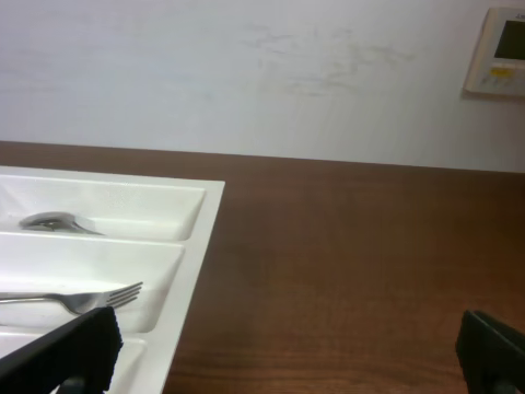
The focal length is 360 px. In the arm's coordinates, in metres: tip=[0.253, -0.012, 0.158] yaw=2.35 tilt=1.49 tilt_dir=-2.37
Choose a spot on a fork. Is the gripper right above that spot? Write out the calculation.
Fork: at (80, 302)
Spot straight below the gripper: below the picture
Gap right in the picture ~ -0.165 m
Gap up in the picture ~ 0.156 m
Picture right, in the arm's axes = (cos(yaw), sin(yaw)) = (cos(2.35), sin(2.35)) = (-0.703, 0.711)
Picture up, in the arm's axes = (-sin(yaw), cos(yaw)) = (-0.711, -0.703)
Move = gap right * picture right + gap up * picture up = -0.165 * (-0.703, 0.711) + 0.156 * (-0.711, -0.703) = (0.005, -0.227) m
New position = tip + move = (0.253, -0.012) + (0.005, -0.227) = (0.258, -0.239) m
Distance to move = sqrt(0.005**2 + (-0.227)**2) = 0.227 m
Lined up (within 0.02 m)? 0.227 >= 0.02, so no
